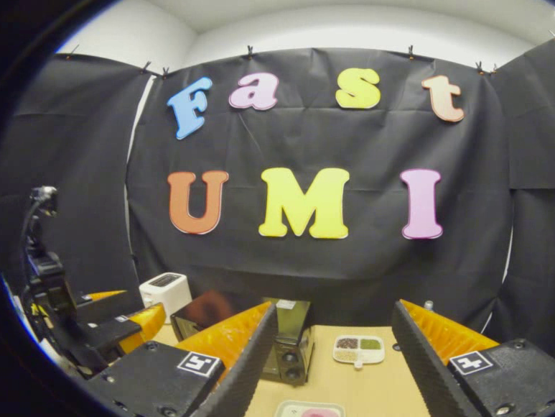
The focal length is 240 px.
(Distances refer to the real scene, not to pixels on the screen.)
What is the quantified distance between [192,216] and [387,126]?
0.960m

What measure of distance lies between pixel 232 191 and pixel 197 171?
0.740 feet

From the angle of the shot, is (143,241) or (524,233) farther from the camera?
(143,241)

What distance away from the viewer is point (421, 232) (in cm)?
74.3

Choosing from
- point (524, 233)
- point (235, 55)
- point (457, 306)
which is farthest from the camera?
point (235, 55)

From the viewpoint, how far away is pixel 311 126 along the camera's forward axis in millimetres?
954

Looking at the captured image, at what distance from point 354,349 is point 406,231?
52.5 centimetres

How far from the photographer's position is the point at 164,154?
1077mm

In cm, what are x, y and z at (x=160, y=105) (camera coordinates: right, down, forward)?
(-75.4, -69.1, 113.1)

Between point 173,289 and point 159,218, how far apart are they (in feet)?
1.379

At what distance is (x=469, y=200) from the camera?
0.698 meters

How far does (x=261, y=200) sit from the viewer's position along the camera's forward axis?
3.095 feet

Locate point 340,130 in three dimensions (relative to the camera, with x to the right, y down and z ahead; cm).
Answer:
(25.7, -38.6, 91.5)

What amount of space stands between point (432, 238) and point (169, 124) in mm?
1421

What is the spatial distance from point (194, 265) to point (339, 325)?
69.0 cm

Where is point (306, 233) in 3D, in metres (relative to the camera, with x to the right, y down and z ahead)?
(0.113, 0.109, 0.885)

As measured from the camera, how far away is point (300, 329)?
1.540 feet

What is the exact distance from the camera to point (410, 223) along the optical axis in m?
0.763

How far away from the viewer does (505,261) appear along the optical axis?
0.597m

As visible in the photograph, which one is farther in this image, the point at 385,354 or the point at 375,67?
the point at 375,67

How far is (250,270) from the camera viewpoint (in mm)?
919

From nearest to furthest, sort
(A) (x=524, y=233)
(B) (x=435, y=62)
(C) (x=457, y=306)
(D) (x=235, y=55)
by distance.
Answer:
(A) (x=524, y=233) < (C) (x=457, y=306) < (B) (x=435, y=62) < (D) (x=235, y=55)
